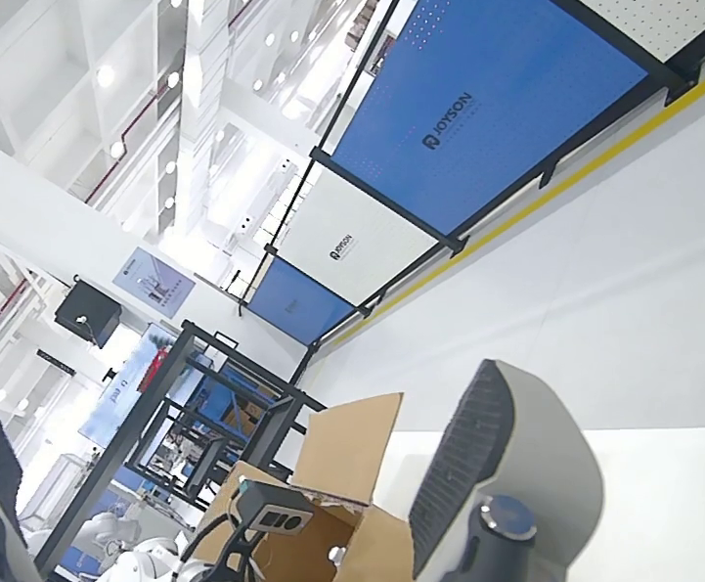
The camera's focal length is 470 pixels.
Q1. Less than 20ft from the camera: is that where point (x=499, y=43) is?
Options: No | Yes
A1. Yes

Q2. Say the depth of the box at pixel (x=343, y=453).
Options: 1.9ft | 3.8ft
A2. 1.9ft

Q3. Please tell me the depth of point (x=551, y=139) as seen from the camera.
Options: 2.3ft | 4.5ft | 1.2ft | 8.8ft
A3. 8.8ft

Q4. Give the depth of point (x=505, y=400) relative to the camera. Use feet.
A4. 0.3ft.

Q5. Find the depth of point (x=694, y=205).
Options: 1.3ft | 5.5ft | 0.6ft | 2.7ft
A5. 5.5ft

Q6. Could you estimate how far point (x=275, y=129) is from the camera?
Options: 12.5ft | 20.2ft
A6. 20.2ft

